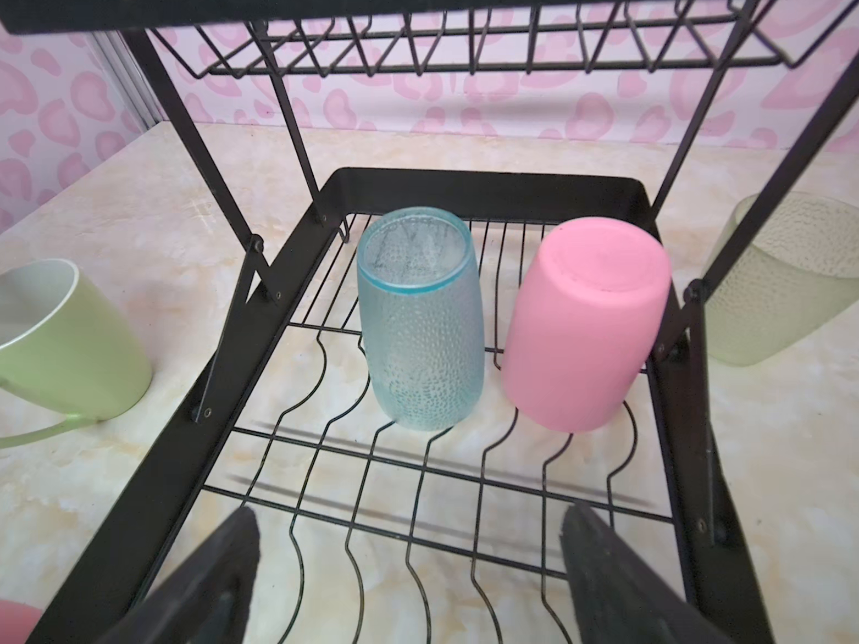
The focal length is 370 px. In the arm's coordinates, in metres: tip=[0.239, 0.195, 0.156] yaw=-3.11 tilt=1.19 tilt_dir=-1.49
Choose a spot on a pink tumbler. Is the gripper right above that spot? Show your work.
Pink tumbler: at (584, 332)
Going straight down, the gripper lands at: (436, 599)
Error right in the image ≈ 0.081 m
Error up in the image ≈ 0.082 m
Image right, in the arm's axes = (cos(yaw), sin(yaw)) = (cos(-3.11), sin(-3.11)) = (-1.000, -0.032)
Image up, in the arm's axes = (-sin(yaw), cos(yaw)) = (0.032, -1.000)
Move = error right * image right + error up * image up = 0.081 * (-1.000, -0.032) + 0.082 * (0.032, -1.000) = (-0.078, -0.085) m
New position = tip + move = (0.239, 0.195) + (-0.078, -0.085) = (0.161, 0.110) m
Length of the move = sqrt((-0.078)^2 + (-0.085)^2) = 0.115 m
Lined up (within 0.02 m)? 0.115 >= 0.02, so no
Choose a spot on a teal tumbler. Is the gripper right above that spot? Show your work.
Teal tumbler: at (418, 321)
Going straight down, the gripper lands at: (436, 599)
Error right in the image ≈ 0.005 m, ignoring height (the point only appears left of the landing spot because of the viewpoint)
Error up in the image ≈ 0.089 m
Image right, in the arm's axes = (cos(yaw), sin(yaw)) = (cos(-3.11), sin(-3.11)) = (-1.000, -0.032)
Image up, in the arm's axes = (-sin(yaw), cos(yaw)) = (0.032, -1.000)
Move = error right * image right + error up * image up = 0.005 * (-1.000, -0.032) + 0.089 * (0.032, -1.000) = (-0.002, -0.089) m
New position = tip + move = (0.239, 0.195) + (-0.002, -0.089) = (0.237, 0.106) m
Length of the move = sqrt((-0.002)^2 + (-0.089)^2) = 0.089 m
Lined up (within 0.02 m)? 0.089 >= 0.02, so no
